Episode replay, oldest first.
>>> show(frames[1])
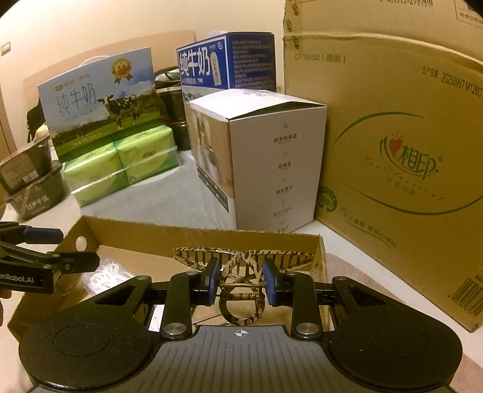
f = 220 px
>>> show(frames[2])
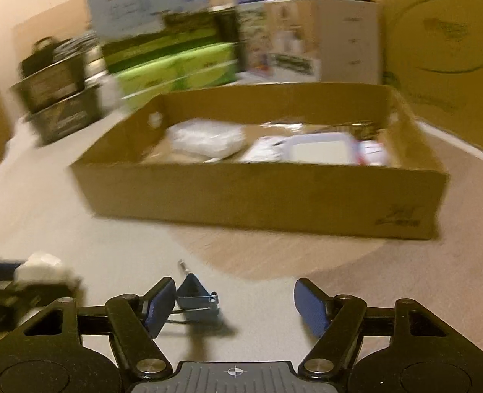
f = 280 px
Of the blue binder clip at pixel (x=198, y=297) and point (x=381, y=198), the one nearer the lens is the blue binder clip at pixel (x=198, y=297).
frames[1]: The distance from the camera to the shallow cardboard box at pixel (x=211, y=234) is 253 millimetres.
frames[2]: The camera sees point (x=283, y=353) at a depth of 153 millimetres.
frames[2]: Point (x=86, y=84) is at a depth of 560 millimetres.
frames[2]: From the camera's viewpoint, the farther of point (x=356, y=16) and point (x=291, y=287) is point (x=356, y=16).
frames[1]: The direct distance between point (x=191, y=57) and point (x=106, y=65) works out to 193 millimetres.
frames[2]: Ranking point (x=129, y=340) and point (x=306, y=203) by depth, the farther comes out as point (x=306, y=203).
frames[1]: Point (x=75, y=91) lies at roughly 337 millimetres from the camera.
